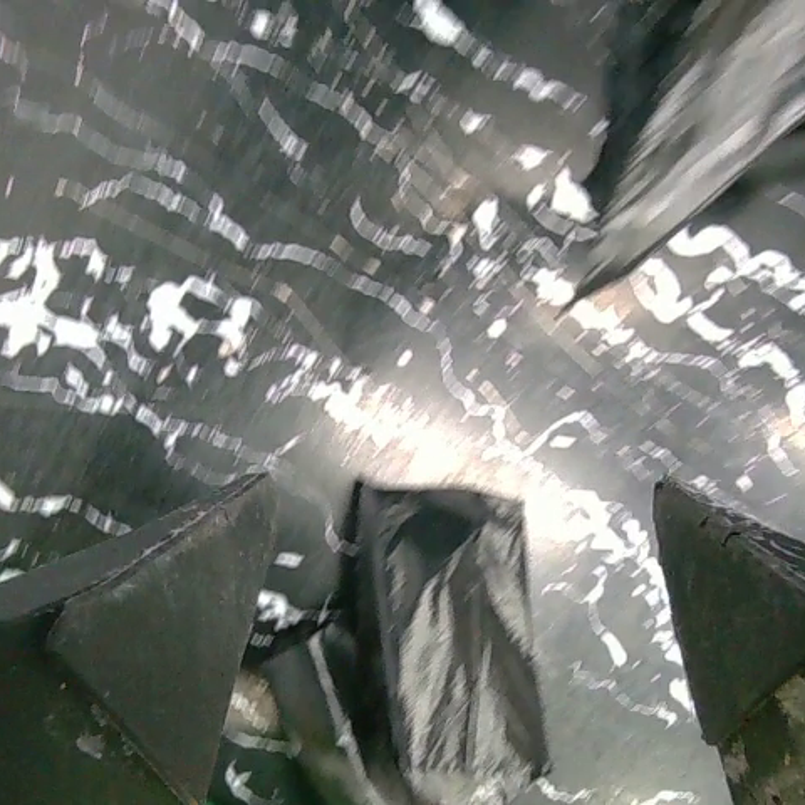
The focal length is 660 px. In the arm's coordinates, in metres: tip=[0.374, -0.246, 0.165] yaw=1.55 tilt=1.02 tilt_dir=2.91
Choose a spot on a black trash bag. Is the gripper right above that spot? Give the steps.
Black trash bag: at (441, 586)
Going straight down, the gripper lands at: (355, 490)
Error right in the picture ≈ 0.034 m
Error up in the picture ≈ -0.039 m
Picture right, in the arm's axes = (cos(yaw), sin(yaw)) = (cos(1.55), sin(1.55)) = (0.021, 1.000)
Picture up, in the arm's axes = (-sin(yaw), cos(yaw)) = (-1.000, 0.021)
Move = error right * picture right + error up * picture up = 0.034 * (0.021, 1.000) + (-0.039) * (-1.000, 0.021) = (0.040, 0.033) m
Target = tip + move = (0.374, -0.246) + (0.040, 0.033) = (0.414, -0.213) m
Length of the move = sqrt(0.040^2 + 0.033^2) = 0.052 m
Lined up (within 0.02 m)? 0.052 >= 0.02, so no
